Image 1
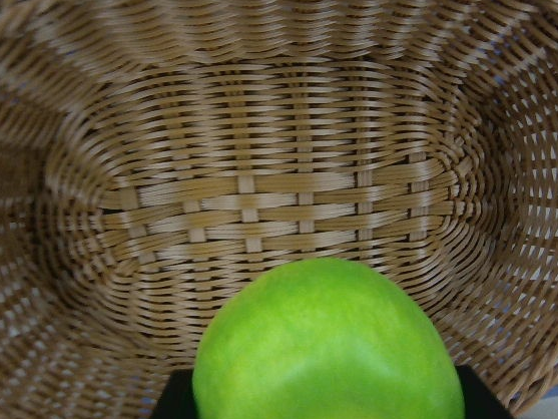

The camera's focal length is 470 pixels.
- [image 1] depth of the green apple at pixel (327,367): 12.4 cm.
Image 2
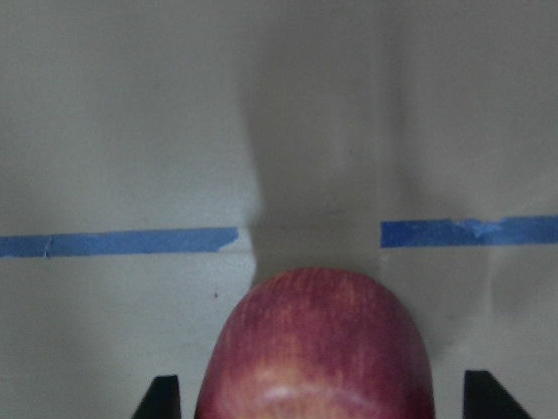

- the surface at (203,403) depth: 13.3 cm.
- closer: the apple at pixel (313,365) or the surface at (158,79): The apple at pixel (313,365).
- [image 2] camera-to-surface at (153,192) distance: 16.7 cm.
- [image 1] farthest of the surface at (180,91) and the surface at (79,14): The surface at (180,91).
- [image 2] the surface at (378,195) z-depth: 15.0 cm.
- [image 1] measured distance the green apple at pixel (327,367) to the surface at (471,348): 17.9 cm.
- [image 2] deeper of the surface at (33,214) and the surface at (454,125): The surface at (33,214).
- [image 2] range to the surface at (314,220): 15.8 cm.
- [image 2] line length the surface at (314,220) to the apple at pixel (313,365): 5.2 cm.
